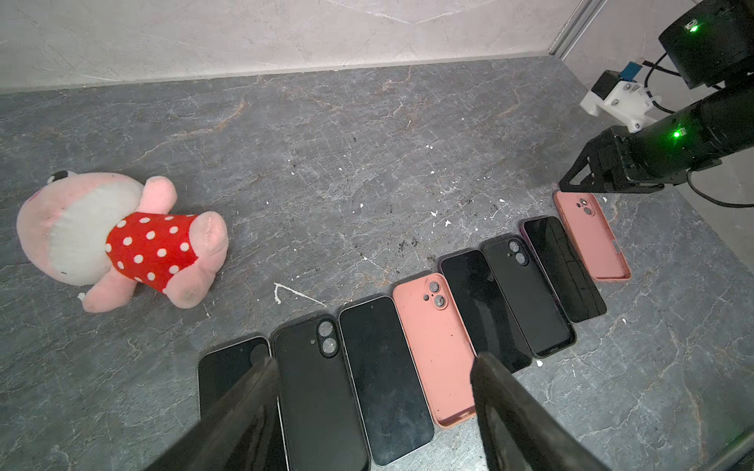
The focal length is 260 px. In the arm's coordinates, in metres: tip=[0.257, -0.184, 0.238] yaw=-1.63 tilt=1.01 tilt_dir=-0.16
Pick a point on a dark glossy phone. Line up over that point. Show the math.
Dark glossy phone: pixel (396, 416)
Spot straight below the gripper: (346, 386)
Gap right in the image ≈ 0.055 m
Gap up in the image ≈ -0.025 m
Image right, in the arm's axes = (cos(yaw), sin(yaw)) = (cos(-1.63), sin(-1.63)) = (-0.059, -0.998)
Image up, in the arm's axes = (-sin(yaw), cos(yaw)) = (0.998, -0.059)
Move = gap right * image right + gap up * image up = 0.055 * (-0.059, -0.998) + (-0.025) * (0.998, -0.059) = (-0.028, -0.053) m
New position = tip + move = (0.257, -0.184) + (-0.028, -0.053) = (0.229, -0.237) m
Distance to move = sqrt((-0.028)^2 + (-0.053)^2) = 0.060 m
Already lined up (within 0.02 m)? 0.060 >= 0.02, so no
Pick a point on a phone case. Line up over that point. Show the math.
Phone case: pixel (438, 339)
Spot straight below the gripper: (346, 386)
Gap right in the image ≈ 0.109 m
Gap up in the image ≈ 0.047 m
Image right, in the arm's axes = (cos(yaw), sin(yaw)) = (cos(-1.63), sin(-1.63)) = (-0.059, -0.998)
Image up, in the arm's axes = (-sin(yaw), cos(yaw)) = (0.998, -0.059)
Move = gap right * image right + gap up * image up = 0.109 * (-0.059, -0.998) + 0.047 * (0.998, -0.059) = (0.040, -0.112) m
New position = tip + move = (0.257, -0.184) + (0.040, -0.112) = (0.297, -0.296) m
Distance to move = sqrt(0.040^2 + (-0.112)^2) = 0.119 m
Already lined up (within 0.02 m)? 0.119 >= 0.02, so no
